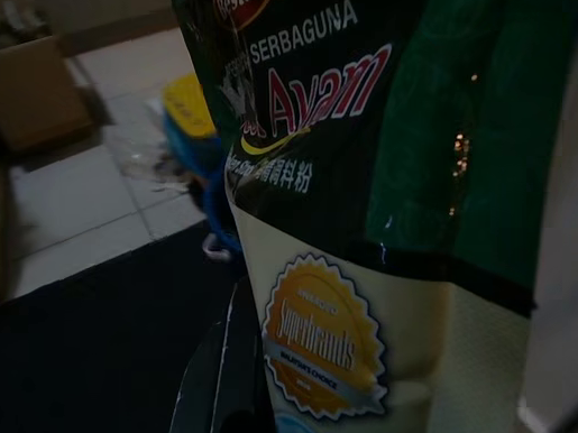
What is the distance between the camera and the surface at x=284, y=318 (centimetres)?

6.4 centimetres

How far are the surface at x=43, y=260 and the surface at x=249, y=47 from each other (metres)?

1.090 metres

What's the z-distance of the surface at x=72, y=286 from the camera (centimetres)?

95.2 centimetres

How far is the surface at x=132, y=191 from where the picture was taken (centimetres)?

114.4 centimetres

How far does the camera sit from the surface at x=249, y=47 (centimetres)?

7.0 centimetres

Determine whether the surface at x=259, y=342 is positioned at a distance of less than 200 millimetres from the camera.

Yes

